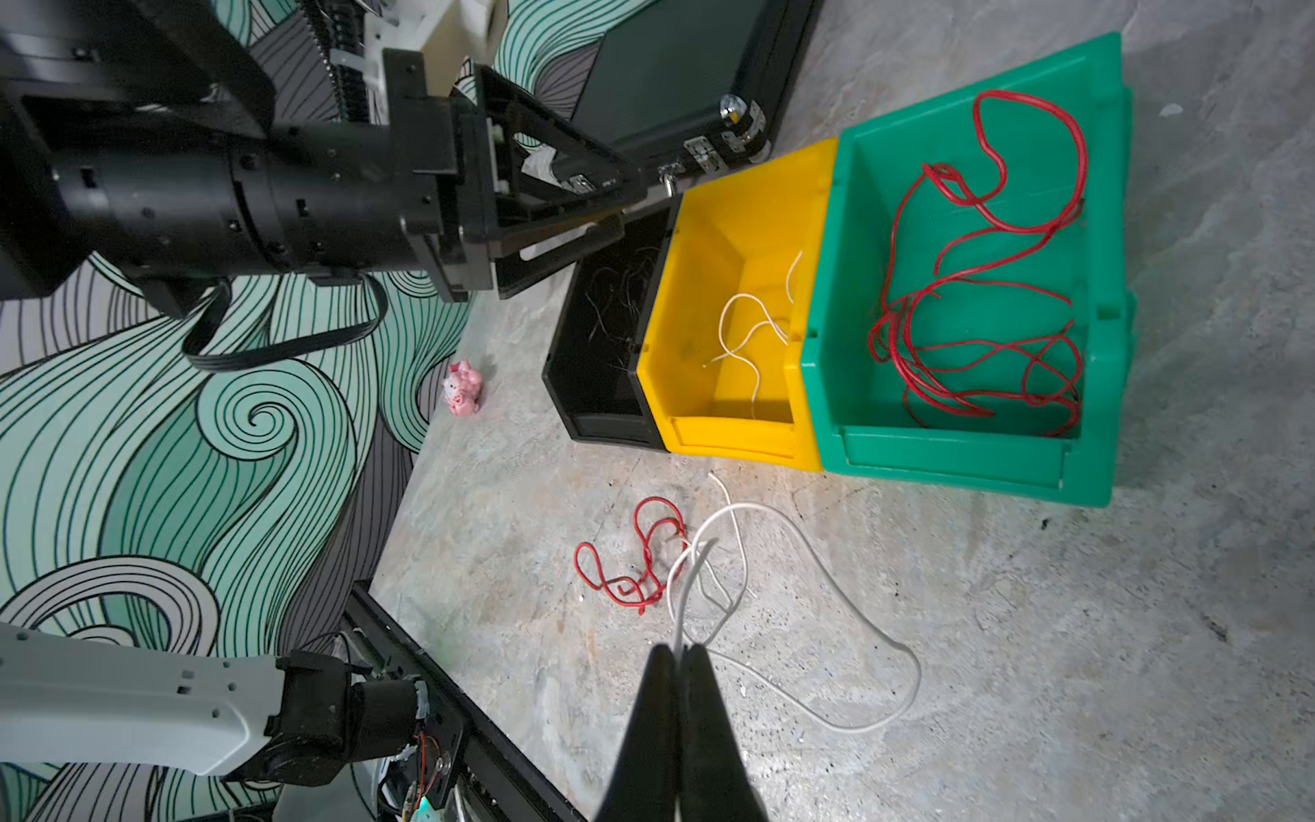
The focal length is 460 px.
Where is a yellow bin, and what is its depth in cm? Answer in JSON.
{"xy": [750, 220], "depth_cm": 34.3}
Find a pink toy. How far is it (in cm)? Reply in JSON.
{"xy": [463, 383], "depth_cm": 61.0}
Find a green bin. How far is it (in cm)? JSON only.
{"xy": [997, 452], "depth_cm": 20.4}
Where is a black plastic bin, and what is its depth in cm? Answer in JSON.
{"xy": [591, 378], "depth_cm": 42.0}
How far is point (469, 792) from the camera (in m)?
0.400
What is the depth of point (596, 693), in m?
0.352
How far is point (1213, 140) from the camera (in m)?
0.224
